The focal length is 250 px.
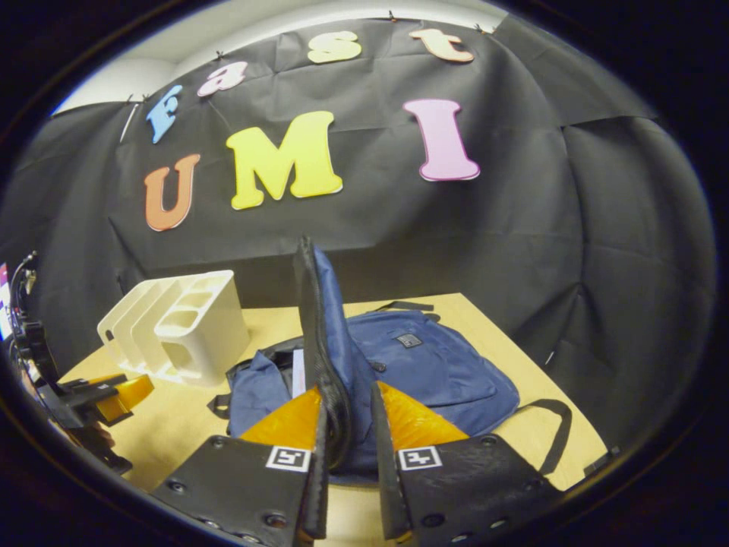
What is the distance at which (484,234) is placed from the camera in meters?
0.63

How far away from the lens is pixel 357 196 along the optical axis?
0.63 m

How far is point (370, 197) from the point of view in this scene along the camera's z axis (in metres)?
0.63

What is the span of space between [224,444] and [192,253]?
2.813 ft

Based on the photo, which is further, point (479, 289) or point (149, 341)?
point (479, 289)

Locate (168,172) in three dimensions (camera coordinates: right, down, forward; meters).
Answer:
(-0.732, -0.475, 0.658)

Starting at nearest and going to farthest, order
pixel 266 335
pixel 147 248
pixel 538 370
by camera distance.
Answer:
pixel 538 370
pixel 266 335
pixel 147 248

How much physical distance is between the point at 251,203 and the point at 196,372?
545mm

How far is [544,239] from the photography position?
0.59 meters

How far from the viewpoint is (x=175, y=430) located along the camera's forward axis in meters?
0.22

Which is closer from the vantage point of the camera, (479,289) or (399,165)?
(399,165)

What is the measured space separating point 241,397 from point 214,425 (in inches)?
2.96

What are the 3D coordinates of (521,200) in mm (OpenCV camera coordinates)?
(441, -244, 576)

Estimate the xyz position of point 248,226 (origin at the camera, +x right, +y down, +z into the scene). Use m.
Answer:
(-0.338, -0.168, 0.676)

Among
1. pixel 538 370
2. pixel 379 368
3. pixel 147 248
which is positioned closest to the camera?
pixel 379 368

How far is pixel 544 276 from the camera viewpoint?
24.30 inches

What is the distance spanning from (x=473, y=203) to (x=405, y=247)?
0.24m

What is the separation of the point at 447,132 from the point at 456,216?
0.27m

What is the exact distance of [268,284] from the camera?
2.353 ft

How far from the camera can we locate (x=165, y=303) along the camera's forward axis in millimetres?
415

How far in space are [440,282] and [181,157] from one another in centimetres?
104.5

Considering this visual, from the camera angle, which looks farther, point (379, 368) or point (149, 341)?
point (149, 341)

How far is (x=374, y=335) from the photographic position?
34.3cm
